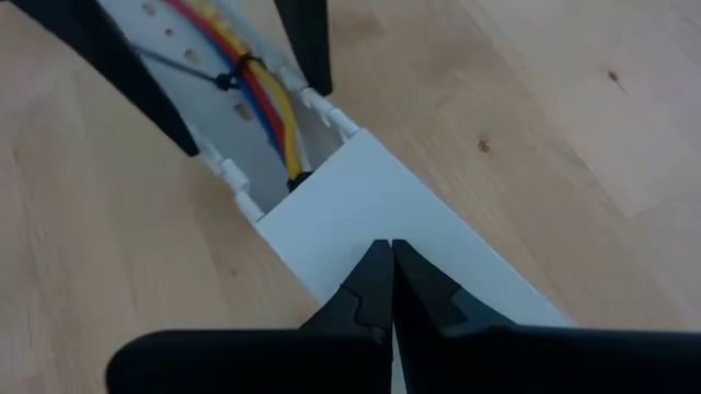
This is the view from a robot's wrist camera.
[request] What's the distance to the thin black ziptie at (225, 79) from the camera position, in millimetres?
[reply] around 124 millimetres
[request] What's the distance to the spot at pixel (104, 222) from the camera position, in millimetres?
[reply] around 169 millimetres
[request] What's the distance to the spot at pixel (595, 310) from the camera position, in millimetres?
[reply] around 142 millimetres
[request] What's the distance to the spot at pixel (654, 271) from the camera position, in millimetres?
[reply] around 142 millimetres
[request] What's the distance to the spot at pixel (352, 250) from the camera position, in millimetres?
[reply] around 106 millimetres
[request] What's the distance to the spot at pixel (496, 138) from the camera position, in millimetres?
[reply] around 159 millimetres
